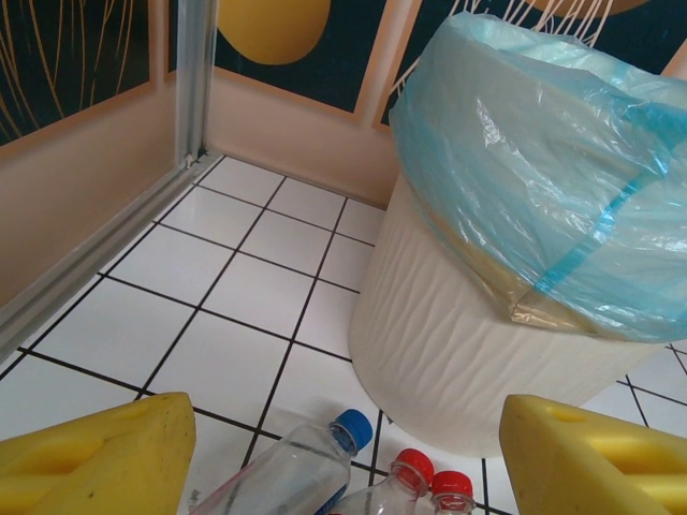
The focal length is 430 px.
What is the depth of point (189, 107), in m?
0.63
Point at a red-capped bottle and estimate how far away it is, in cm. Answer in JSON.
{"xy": [452, 487], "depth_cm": 30.6}
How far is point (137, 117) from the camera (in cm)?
53.8
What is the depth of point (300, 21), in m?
0.56
